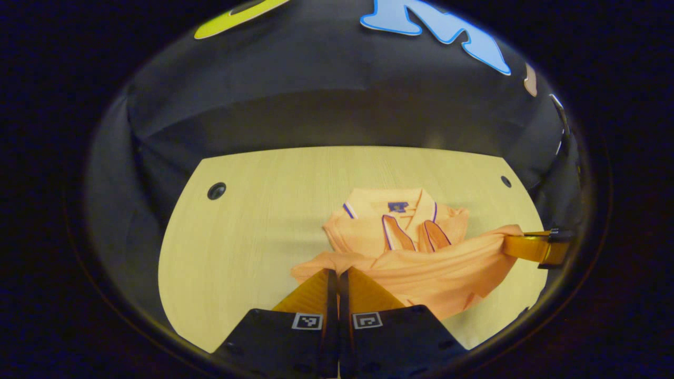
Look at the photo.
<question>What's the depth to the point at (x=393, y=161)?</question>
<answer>about 40.5 cm</answer>
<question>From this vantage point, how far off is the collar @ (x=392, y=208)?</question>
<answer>about 31.4 cm</answer>
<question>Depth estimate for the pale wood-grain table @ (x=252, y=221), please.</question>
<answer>about 29.9 cm</answer>
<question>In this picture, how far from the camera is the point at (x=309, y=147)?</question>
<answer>about 44.6 cm</answer>
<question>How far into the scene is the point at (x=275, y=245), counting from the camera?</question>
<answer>about 26.6 cm</answer>
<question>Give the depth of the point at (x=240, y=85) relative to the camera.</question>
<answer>about 25.1 cm</answer>
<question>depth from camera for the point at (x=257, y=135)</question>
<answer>about 36.8 cm</answer>
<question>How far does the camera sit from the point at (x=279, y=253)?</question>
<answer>about 25.7 cm</answer>
